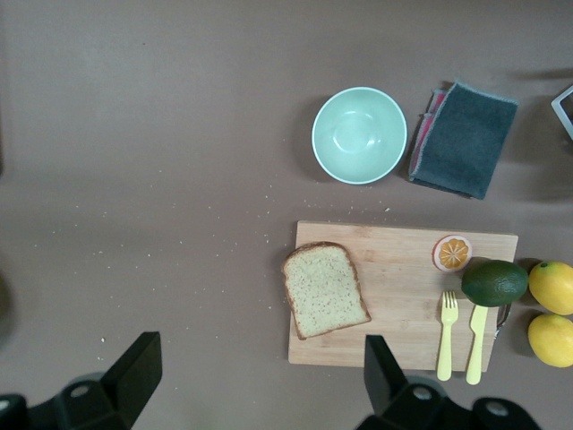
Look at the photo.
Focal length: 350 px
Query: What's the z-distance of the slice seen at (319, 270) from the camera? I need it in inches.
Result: 20in
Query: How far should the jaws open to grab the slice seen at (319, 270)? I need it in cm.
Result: 11cm
